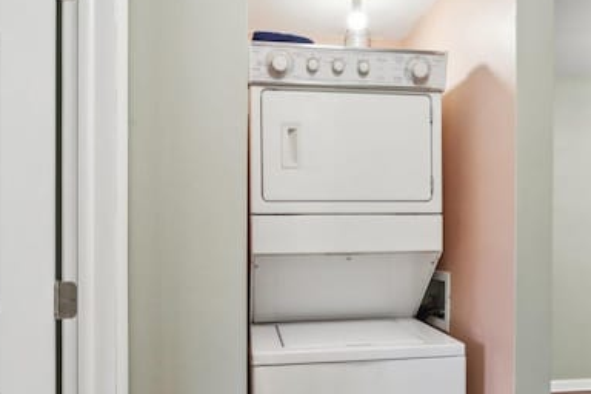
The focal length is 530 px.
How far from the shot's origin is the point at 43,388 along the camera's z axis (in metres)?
1.23

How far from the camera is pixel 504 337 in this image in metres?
1.70

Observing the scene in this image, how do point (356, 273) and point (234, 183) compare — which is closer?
point (234, 183)

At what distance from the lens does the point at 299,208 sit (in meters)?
1.82

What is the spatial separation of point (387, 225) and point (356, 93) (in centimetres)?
47

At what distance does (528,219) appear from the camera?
1.67 metres

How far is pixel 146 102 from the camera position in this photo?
1511mm

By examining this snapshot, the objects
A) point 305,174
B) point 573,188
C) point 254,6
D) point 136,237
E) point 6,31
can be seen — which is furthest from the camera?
point 573,188

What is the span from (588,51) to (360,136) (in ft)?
8.58

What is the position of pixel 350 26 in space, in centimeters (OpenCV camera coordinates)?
(25, -76, 246)

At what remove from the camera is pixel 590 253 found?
13.4 ft

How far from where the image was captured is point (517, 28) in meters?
1.70

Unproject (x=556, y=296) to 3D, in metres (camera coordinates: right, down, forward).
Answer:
(2.05, 0.78, 4.05)

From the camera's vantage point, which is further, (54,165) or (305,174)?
(305,174)

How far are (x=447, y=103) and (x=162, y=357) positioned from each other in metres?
1.54

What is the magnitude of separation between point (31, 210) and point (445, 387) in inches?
52.1

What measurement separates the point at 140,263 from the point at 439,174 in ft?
3.50

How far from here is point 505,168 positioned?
173cm

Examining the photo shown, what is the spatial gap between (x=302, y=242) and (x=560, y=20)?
7.69 ft

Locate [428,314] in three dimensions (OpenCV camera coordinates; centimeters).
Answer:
(58, 51, 226)

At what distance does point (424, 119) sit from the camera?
1.90 m

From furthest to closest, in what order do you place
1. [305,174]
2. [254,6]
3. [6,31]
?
1. [254,6]
2. [305,174]
3. [6,31]

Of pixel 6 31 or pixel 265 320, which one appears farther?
pixel 265 320
